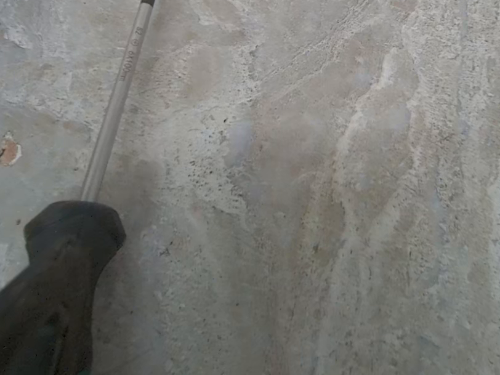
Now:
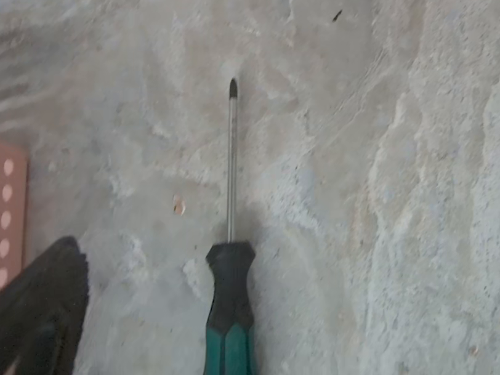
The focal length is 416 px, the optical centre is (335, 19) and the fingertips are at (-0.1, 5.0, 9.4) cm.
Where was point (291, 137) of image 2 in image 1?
[225, 78]
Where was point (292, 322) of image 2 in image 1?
out of view
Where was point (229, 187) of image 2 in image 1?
[107, 133]
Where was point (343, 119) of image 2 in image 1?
[307, 67]
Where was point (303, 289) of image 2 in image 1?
[203, 320]
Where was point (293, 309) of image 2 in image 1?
[177, 356]
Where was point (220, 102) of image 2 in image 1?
[125, 15]
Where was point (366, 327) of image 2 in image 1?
out of view
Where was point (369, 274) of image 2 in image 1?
[323, 305]
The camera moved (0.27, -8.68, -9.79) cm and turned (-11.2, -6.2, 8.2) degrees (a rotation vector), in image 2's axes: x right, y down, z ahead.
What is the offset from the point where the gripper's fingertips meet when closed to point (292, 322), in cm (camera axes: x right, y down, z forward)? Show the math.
Same point in image 1: out of view, so can't triangulate
Depth ~ 25.0 cm
Right of the camera ~ -2.5 cm
Down from the camera ~ 17.0 cm
Offset = (right, down, depth) - fingertips = (-2.5, 17.0, 25.0) - (-0.1, 5.0, 9.4) = (-2.4, 12.0, 15.6) cm
Between the fingers? no
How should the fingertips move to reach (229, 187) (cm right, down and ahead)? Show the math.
Same point in image 1: (107, 133)
Lens distortion: small
Without the rotation = (107, 133) rotated by (11.2, 6.2, -8.2) degrees = (181, 71)
Parallax in y = 71 - 187 = -116 px
Pixels from centre = 71 - 19 = 52 px
Depth = (focal length * move down - pixels from centre * move ahead) / parallax = (416 * (-8.68) - 52 * (-9.79)) / (-116) = (-3610.88 - (-509.08)) / (-116) = -3101.8 / (-116) = 26.7 cm
Right of the camera ~ -6.8 cm
Down from the camera ~ 10.0 cm
Offset = (right, down, depth) - fingertips = (-6.8, 10.0, 26.7) - (-0.1, 5.0, 9.4) = (-6.7, 5.0, 17.3) cm
Between the fingers? no
